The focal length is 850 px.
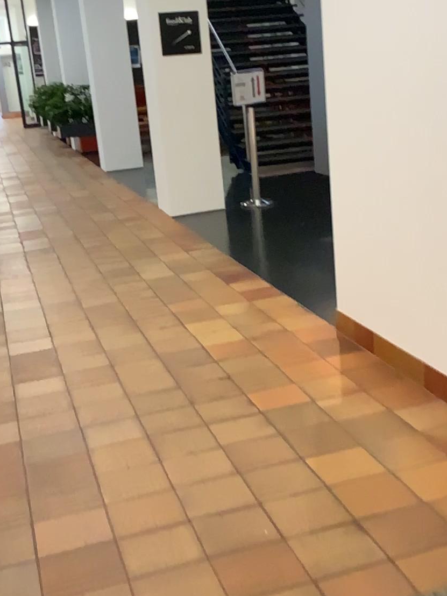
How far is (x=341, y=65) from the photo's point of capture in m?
4.12

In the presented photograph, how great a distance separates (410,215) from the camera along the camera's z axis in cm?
372

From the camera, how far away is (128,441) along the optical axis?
142 inches

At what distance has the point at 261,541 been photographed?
2739mm

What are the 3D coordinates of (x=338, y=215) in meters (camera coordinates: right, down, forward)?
(0.60, -0.43, 4.42)

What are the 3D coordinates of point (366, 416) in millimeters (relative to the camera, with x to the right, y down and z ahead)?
(606, 505, 3622)

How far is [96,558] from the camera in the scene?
2.74 meters

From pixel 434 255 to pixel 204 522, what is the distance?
1.48 meters

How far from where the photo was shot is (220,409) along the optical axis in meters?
3.87

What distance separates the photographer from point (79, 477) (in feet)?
10.9

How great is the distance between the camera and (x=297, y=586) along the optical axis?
97.9 inches

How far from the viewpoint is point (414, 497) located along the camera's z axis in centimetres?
291

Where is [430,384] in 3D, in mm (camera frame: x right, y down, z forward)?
(934, 391, 3830)
